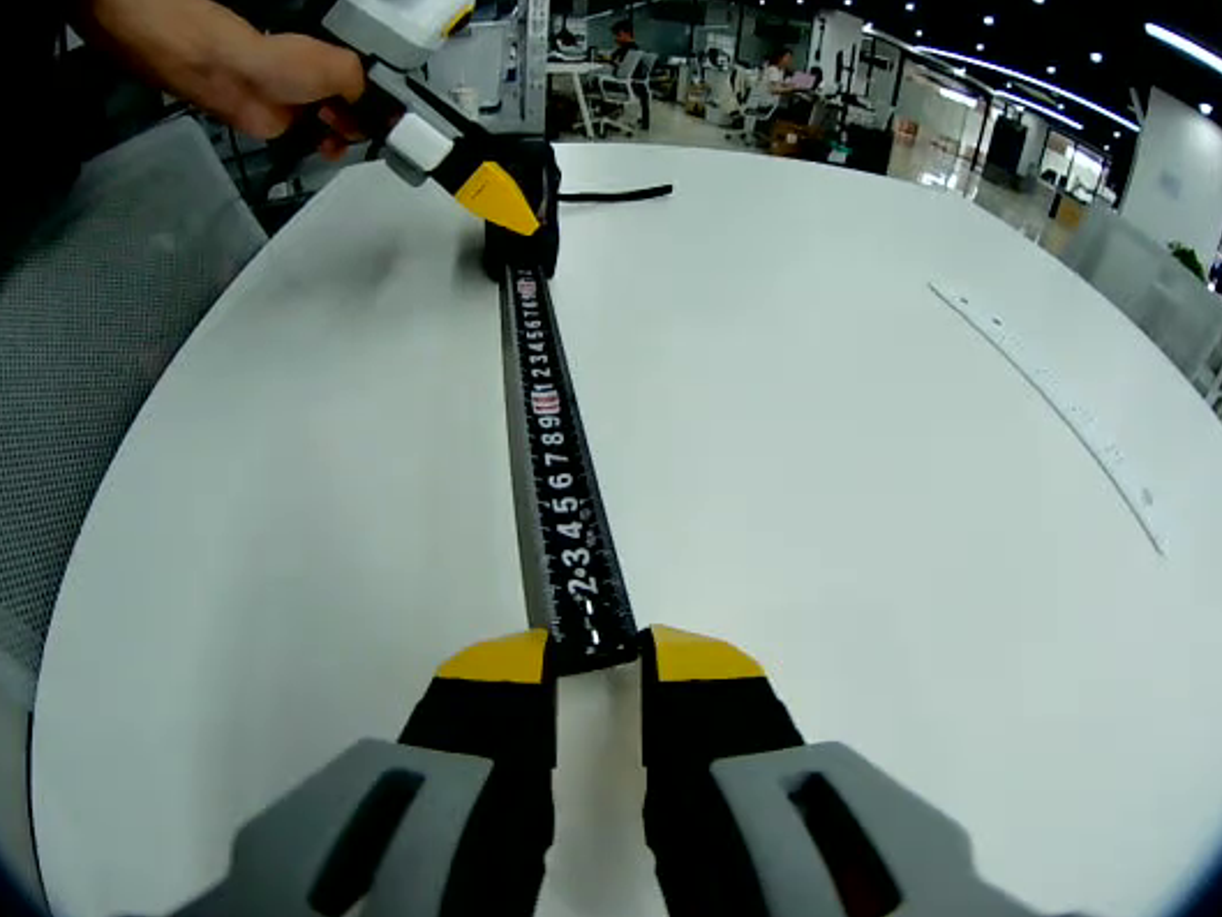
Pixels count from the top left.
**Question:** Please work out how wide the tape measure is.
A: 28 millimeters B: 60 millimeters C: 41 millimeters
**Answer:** A

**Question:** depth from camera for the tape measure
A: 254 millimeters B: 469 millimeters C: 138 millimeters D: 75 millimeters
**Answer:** C

